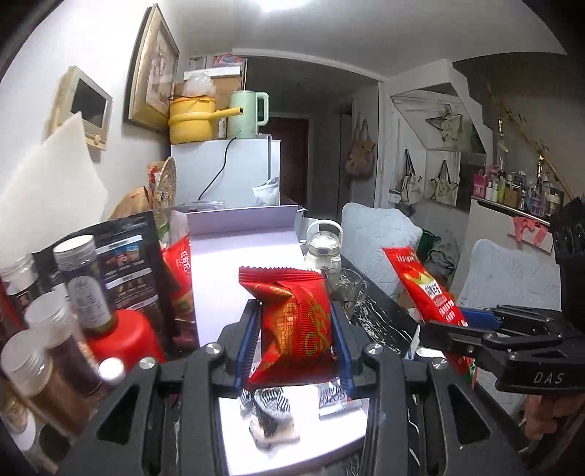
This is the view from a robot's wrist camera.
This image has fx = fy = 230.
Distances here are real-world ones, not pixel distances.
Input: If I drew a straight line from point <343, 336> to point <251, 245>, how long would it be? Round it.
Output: It comes to 37 centimetres.
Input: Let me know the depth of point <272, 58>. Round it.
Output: Roughly 128 centimetres from the viewpoint.
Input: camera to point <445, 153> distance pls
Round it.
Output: The depth is 196 centimetres.
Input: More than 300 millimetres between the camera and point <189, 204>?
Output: Yes
